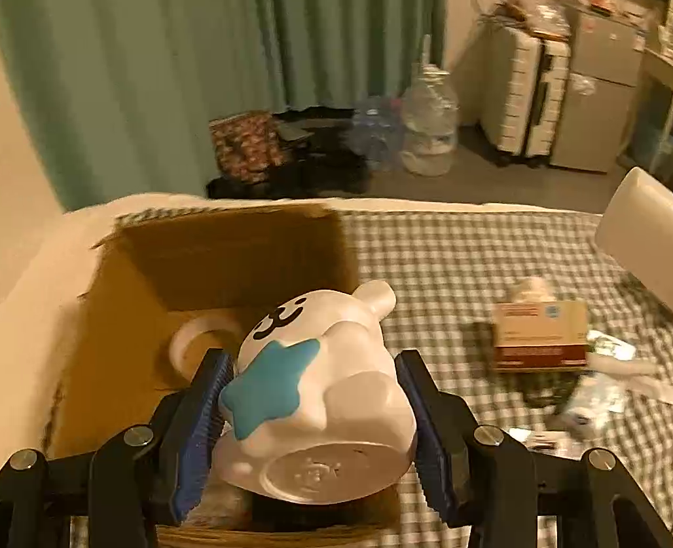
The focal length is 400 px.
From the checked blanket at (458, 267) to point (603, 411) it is 10.4 inches.
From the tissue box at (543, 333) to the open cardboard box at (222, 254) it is 13.8 inches.
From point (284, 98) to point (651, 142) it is 80.0 inches.
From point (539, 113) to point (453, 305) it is 59.7 inches.
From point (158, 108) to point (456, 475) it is 40.7 inches.
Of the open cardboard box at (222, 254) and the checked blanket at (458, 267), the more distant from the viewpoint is the checked blanket.
